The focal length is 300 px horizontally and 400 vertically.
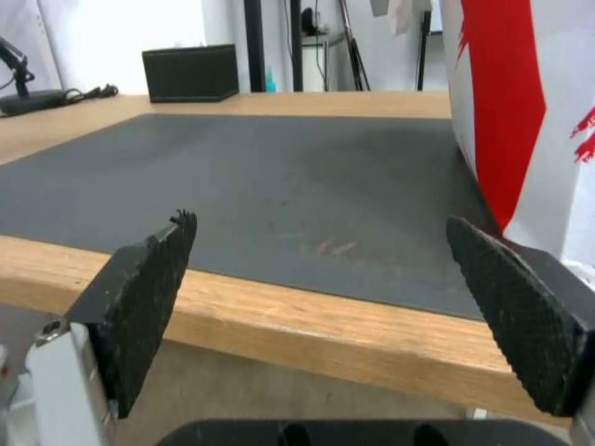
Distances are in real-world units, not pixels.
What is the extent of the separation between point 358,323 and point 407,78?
289.1 centimetres

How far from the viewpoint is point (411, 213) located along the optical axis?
272 mm

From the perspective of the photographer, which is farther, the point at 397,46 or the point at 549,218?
the point at 397,46

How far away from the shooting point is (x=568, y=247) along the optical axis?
16.1 cm

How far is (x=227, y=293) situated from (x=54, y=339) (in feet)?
0.494

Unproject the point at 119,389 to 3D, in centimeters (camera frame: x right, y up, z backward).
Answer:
(-4.3, -3.1, -7.3)

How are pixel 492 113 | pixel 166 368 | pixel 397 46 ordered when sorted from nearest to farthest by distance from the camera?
1. pixel 492 113
2. pixel 166 368
3. pixel 397 46

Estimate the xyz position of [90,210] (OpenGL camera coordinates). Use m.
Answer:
(-0.219, 0.008, -0.317)

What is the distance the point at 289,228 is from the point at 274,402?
96.7cm

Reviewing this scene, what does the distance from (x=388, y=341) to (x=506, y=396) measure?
66mm

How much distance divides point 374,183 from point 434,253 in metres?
0.109

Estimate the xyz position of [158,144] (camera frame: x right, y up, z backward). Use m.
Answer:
(-0.224, 0.092, -0.481)

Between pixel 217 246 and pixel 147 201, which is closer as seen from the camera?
pixel 217 246

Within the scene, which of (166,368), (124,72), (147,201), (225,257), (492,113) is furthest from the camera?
(166,368)

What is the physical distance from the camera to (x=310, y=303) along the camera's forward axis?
200 mm

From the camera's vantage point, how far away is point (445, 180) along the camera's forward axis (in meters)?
0.316

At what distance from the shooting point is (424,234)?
9.66 inches

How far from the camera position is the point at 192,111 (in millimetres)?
677

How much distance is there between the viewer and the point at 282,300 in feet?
0.670

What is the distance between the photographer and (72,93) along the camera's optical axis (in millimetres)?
951

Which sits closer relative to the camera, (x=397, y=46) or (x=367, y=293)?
(x=367, y=293)

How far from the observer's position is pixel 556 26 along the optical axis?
148 mm

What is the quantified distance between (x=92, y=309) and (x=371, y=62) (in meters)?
2.987
